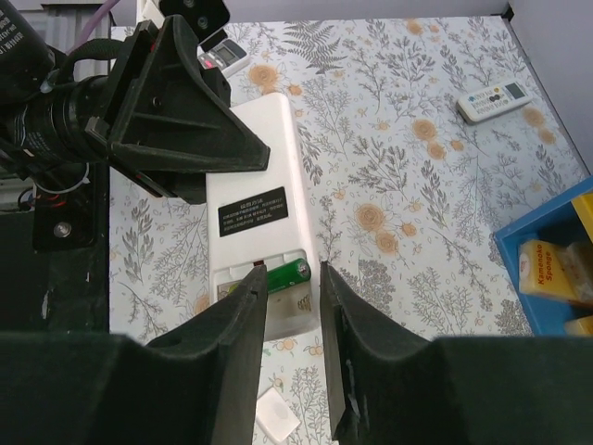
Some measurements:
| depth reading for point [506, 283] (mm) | 481 |
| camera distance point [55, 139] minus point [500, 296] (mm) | -228 |
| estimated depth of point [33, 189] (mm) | 461 |
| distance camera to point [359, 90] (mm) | 579 |
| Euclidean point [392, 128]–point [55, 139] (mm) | 450 |
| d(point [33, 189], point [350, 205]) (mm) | 413 |
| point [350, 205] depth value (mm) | 499 |
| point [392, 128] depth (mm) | 557 |
